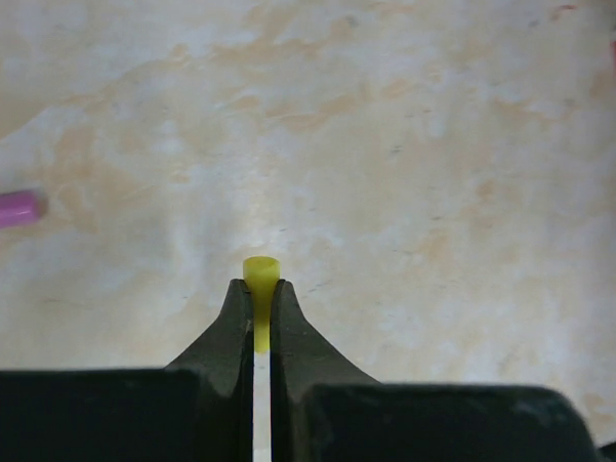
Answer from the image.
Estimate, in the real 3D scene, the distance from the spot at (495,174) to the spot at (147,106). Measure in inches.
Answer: 8.1 inches
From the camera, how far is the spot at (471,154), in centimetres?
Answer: 26.7 centimetres
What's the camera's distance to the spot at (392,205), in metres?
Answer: 0.246 metres
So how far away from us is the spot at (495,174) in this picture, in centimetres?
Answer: 27.8 centimetres
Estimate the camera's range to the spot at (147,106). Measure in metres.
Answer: 0.180 metres
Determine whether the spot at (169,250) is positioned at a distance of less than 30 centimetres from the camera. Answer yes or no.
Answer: yes
